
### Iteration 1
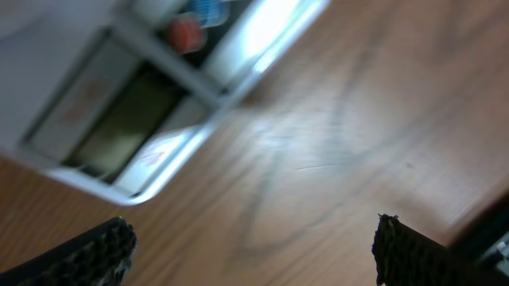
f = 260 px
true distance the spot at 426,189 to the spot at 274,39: 17 cm
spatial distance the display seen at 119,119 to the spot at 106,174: 3 cm

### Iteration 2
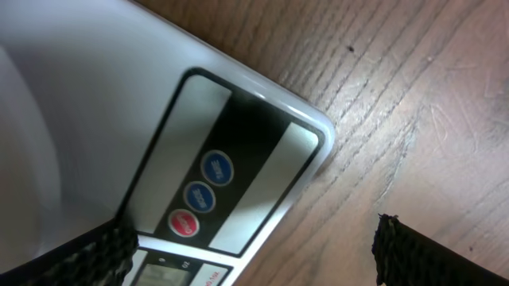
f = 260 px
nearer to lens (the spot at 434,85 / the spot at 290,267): the spot at 434,85

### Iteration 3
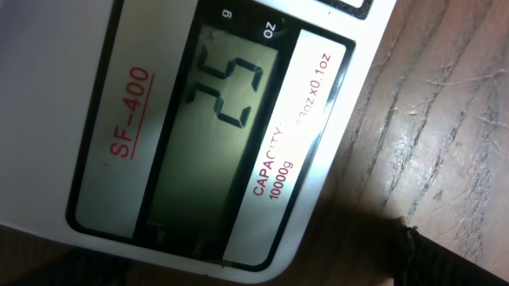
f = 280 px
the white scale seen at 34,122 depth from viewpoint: 7 cm
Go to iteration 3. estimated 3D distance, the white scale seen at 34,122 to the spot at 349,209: 9 cm

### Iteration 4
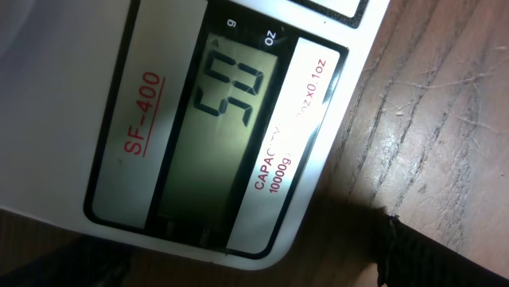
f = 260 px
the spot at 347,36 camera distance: 7 cm
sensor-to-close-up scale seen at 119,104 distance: 7 cm
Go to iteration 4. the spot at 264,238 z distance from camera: 8 cm
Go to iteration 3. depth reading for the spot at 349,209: 9 cm
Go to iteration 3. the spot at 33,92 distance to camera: 7 cm
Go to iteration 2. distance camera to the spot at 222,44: 9 cm
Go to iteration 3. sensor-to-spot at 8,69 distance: 7 cm
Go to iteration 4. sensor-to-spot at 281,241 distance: 8 cm
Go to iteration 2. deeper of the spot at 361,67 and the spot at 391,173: the spot at 391,173
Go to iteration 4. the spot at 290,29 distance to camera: 7 cm
